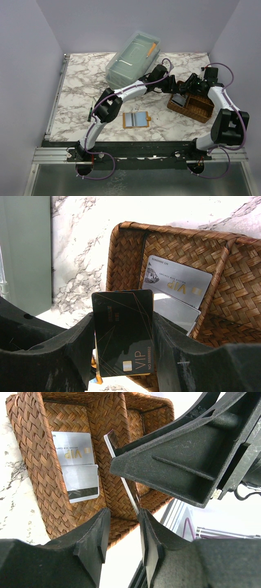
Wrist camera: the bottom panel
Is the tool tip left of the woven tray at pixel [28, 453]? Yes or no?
No.
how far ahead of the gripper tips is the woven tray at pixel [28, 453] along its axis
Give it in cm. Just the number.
5.7
